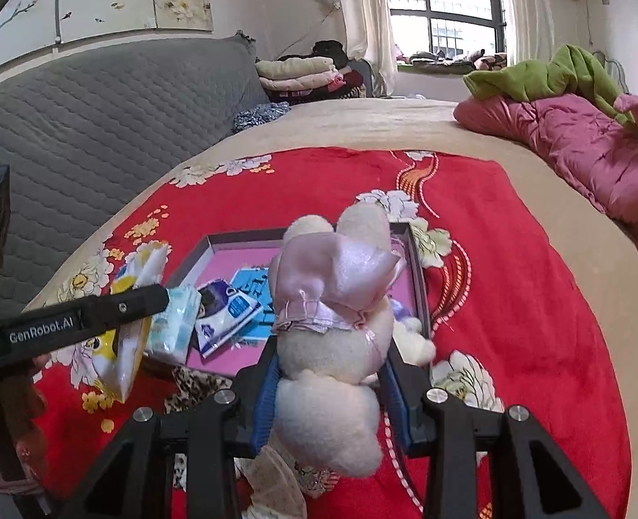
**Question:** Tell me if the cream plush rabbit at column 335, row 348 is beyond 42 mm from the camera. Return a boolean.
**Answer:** true

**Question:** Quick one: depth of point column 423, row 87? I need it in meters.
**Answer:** Estimated at 2.217 m.

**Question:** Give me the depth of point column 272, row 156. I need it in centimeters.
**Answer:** Somewhere near 66.7 cm.

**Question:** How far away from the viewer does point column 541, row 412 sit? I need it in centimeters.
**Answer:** About 15.3 cm from the camera.

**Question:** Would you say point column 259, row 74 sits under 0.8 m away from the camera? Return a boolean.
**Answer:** false

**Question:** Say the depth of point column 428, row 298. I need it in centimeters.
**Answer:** I'd say 27.8 cm.

